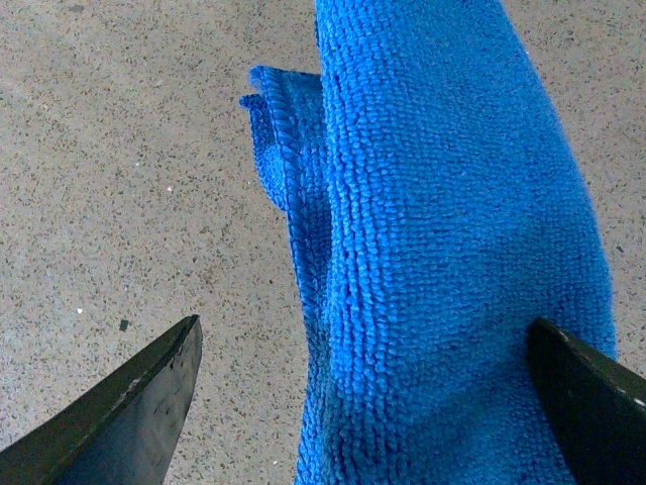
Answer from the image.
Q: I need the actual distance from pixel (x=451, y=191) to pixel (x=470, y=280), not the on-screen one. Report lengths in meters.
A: 0.021 meters
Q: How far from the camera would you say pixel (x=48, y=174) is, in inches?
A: Roughly 11.4 inches from the viewpoint.
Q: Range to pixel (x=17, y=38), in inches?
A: That's 12.5 inches.
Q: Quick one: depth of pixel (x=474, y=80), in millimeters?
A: That's 110 millimeters.
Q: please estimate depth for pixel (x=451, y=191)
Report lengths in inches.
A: Close to 3.6 inches.
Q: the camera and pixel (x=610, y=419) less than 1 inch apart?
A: no
